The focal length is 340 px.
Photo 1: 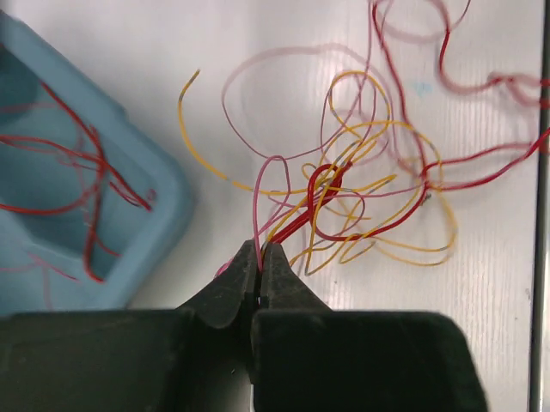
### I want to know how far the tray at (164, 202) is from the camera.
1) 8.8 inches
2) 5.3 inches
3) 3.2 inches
1

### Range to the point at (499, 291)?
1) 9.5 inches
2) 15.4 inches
1

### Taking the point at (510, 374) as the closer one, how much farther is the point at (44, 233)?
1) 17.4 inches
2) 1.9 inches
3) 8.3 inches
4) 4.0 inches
2

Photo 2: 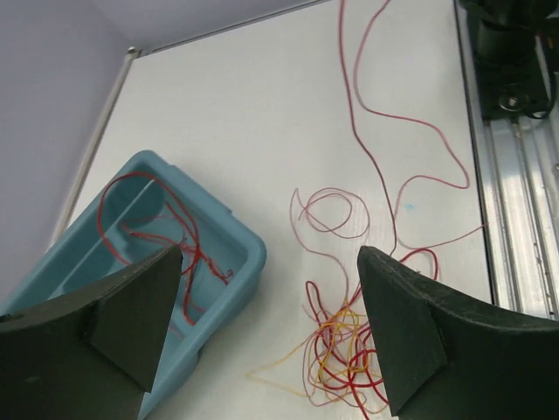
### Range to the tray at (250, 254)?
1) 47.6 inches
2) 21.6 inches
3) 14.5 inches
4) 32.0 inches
3

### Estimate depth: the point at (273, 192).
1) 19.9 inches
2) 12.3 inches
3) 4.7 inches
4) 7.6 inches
1

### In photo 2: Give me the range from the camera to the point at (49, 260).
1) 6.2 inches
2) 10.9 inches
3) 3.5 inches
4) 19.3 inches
4

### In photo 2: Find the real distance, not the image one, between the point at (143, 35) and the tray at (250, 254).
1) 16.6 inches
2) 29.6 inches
2

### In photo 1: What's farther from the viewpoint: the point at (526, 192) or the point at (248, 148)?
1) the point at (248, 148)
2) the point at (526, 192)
1

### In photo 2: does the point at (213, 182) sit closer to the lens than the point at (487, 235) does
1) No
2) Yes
1

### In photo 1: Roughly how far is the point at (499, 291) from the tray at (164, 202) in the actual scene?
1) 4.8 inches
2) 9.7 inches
2

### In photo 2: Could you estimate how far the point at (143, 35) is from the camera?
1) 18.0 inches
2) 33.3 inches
2

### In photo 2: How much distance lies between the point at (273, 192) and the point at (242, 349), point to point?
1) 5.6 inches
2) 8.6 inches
2

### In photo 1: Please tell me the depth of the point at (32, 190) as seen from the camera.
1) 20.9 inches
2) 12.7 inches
2

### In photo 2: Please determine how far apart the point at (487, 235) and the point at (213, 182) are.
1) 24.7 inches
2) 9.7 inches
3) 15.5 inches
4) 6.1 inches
3

